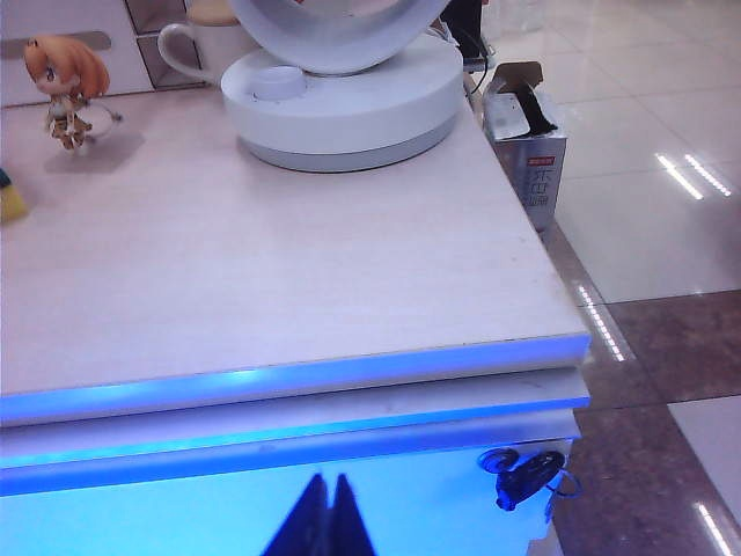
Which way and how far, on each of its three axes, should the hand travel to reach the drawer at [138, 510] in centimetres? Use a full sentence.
Along the gripper's own axes, the drawer at [138, 510] is offset from the fingertips by 13.2 cm left, 19.3 cm down and 12.5 cm forward.

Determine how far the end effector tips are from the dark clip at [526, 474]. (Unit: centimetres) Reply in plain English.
Straight-line range from the fingertips to the dark clip at [526, 474]: 23.0 cm.

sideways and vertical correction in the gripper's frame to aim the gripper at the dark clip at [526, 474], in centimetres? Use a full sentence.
The alignment correction needed for the dark clip at [526, 474] in gripper coordinates is 8.9 cm right and 16.5 cm down.

